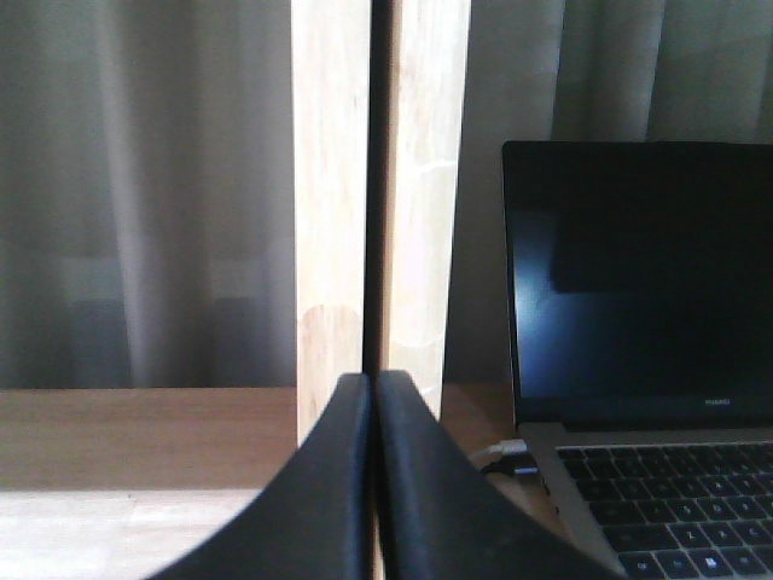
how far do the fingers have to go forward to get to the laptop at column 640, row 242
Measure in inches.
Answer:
12.6
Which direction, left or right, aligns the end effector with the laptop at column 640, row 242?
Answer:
right
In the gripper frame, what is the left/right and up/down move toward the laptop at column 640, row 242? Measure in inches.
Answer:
8.2 right / 3.2 down
